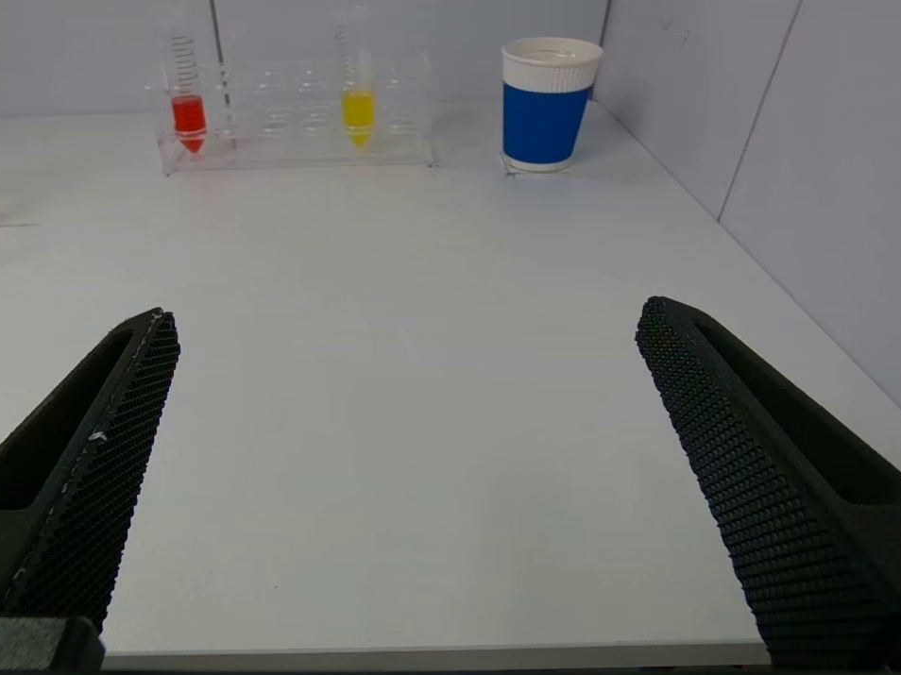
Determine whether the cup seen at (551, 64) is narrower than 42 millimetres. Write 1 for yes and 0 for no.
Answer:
0
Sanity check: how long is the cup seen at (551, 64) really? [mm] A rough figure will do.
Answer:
approx. 110 millimetres
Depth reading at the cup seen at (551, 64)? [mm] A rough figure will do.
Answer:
approx. 455 millimetres
